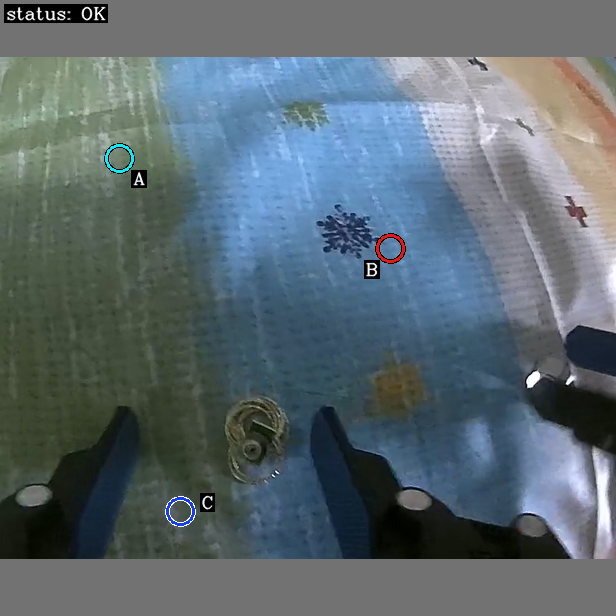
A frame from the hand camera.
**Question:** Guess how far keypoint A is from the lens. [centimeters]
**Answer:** 14.2 cm.

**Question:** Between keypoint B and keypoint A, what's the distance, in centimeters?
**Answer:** 10.8 cm.

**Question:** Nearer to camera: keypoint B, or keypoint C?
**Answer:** Keypoint C.

